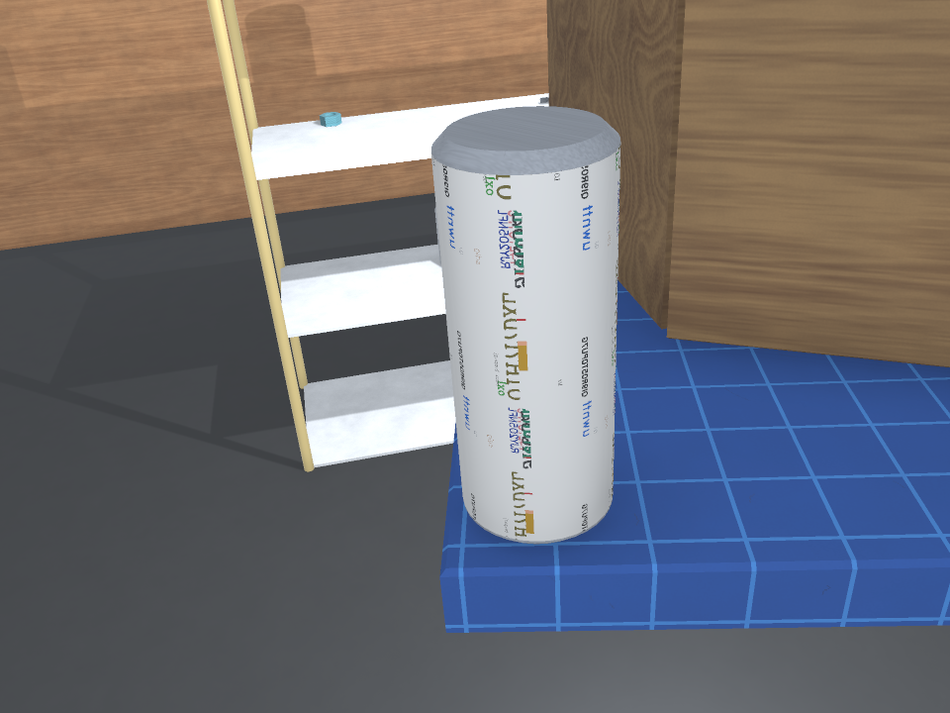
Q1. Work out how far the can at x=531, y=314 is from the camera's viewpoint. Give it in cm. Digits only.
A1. 23.7

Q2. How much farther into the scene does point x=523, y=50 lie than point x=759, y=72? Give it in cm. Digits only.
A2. 227.9

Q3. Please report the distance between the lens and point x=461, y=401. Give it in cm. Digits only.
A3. 26.8

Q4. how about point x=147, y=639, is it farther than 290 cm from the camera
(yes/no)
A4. no

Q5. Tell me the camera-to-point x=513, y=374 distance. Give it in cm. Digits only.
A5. 24.8

